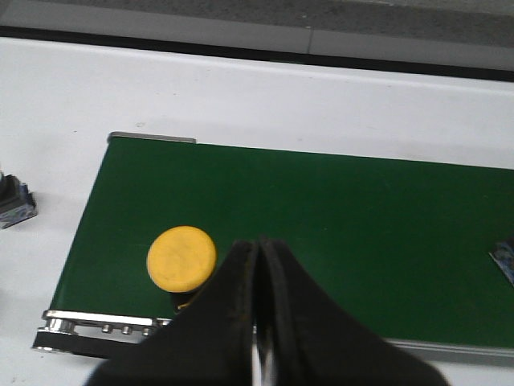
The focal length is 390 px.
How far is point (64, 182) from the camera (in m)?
0.406
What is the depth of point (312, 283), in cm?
9.1
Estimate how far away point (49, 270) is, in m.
0.359
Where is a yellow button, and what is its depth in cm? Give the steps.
Location: (181, 258)
Edges: (155, 284), (212, 240)
Size in the image = √((212 - 155)² + (284 - 240)²) = 72 px
Real size ≈ 4.1 cm
Depth = focal length · real size / size in the image = 390 · 4.1 / 72 = 22.2 cm
